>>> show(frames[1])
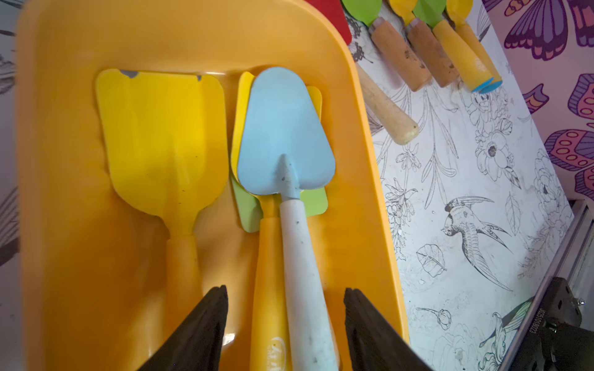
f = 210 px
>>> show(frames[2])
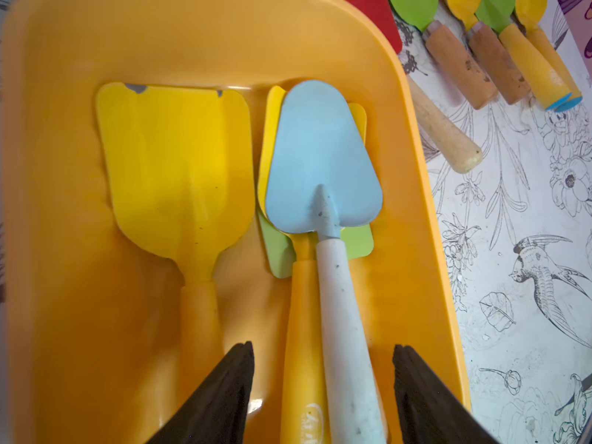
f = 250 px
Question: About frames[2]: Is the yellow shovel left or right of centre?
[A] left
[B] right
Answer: [A]

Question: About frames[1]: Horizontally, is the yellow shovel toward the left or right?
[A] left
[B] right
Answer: [A]

